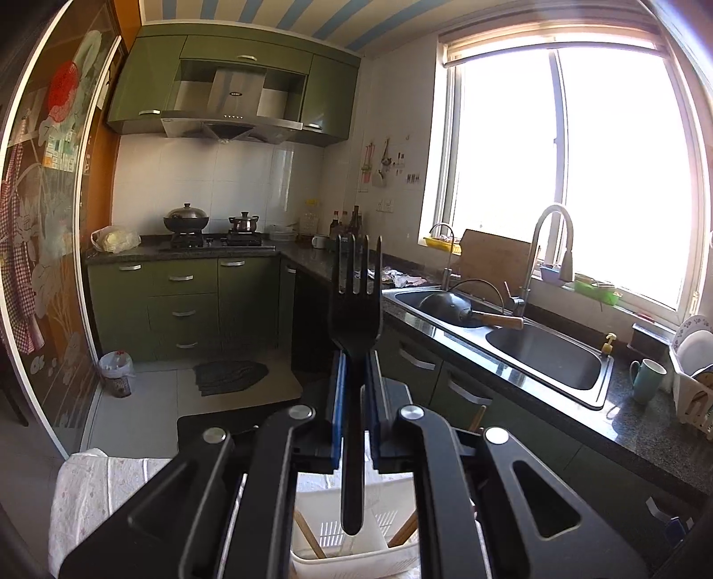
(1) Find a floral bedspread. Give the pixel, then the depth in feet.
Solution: not in this picture
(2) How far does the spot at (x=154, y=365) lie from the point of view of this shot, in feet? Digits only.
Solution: 4.7
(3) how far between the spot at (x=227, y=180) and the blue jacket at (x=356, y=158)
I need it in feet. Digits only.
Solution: blue jacket not visible
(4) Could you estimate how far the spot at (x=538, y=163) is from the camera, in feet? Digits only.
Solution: 3.1
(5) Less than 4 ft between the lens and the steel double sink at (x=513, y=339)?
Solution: yes
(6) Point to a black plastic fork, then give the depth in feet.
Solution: (x=357, y=307), 0.4 ft
